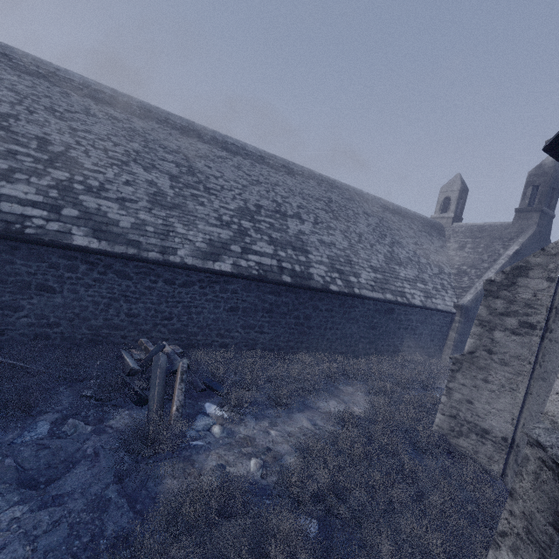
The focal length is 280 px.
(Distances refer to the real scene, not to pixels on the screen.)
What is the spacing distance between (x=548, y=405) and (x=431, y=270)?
13.6 meters

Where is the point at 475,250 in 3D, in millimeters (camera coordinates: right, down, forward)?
(12321, -1839, 17562)

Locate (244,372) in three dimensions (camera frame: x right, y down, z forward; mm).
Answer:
(-969, 2548, 7656)

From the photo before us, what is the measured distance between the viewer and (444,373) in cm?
1184

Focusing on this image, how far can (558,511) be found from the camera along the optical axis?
2785 mm

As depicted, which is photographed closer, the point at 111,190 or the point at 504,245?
the point at 111,190

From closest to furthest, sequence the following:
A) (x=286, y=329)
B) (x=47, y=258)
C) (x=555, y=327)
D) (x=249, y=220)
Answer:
(x=555, y=327), (x=47, y=258), (x=286, y=329), (x=249, y=220)

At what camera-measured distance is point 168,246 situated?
791cm

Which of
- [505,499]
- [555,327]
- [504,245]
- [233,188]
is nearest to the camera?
[505,499]

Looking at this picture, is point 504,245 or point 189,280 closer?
point 189,280

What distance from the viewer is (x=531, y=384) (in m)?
5.70

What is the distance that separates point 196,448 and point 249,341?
455 centimetres

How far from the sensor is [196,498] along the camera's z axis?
12.1 feet

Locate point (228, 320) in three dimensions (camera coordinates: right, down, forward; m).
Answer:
(-1.62, 1.31, 8.85)

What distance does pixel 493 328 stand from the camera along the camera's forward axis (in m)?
6.12

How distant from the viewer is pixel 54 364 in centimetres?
620

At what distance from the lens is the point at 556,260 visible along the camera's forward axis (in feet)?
18.2

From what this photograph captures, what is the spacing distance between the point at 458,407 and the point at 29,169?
40.2ft

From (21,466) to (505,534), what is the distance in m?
6.19

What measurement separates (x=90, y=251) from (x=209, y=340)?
3.98 m

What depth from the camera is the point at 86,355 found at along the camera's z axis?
6398 millimetres

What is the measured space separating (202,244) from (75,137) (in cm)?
555

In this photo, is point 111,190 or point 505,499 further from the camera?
point 111,190
